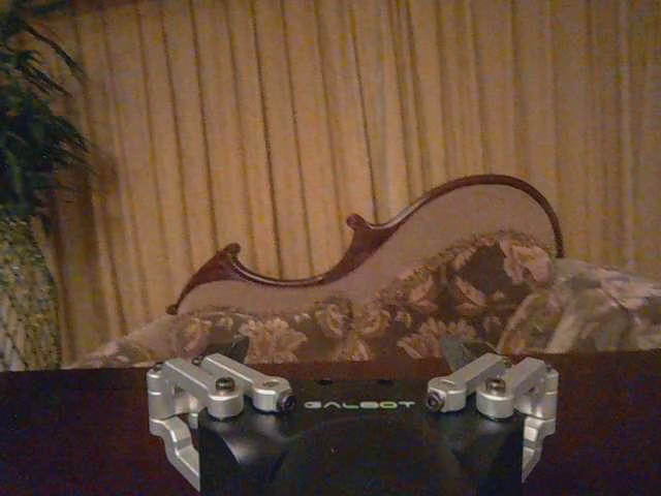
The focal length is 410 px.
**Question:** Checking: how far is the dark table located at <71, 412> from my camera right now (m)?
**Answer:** 0.49 m

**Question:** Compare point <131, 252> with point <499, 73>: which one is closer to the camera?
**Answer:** point <499, 73>

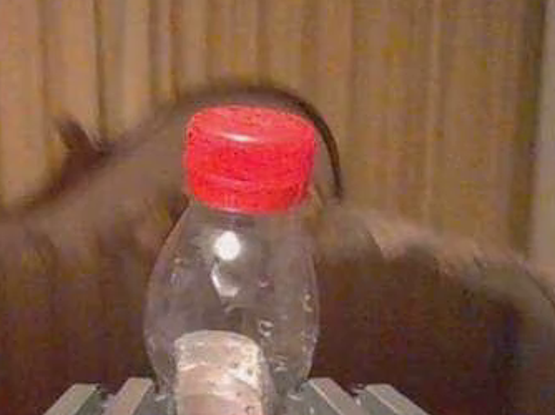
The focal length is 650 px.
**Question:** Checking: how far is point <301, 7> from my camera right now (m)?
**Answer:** 2.47 m

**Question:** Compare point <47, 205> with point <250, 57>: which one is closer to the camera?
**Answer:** point <47, 205>

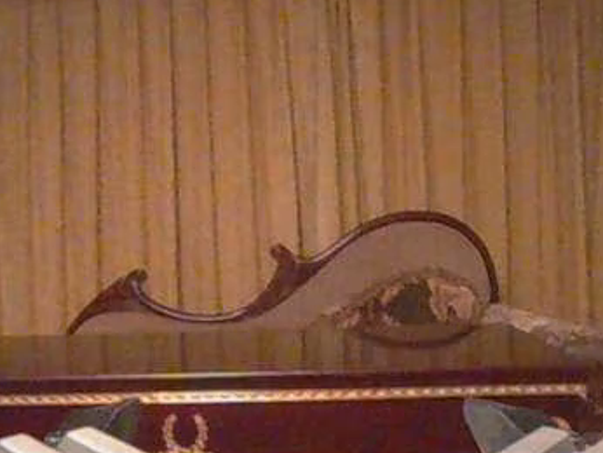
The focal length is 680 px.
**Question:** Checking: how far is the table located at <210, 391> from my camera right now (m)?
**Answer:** 0.99 m

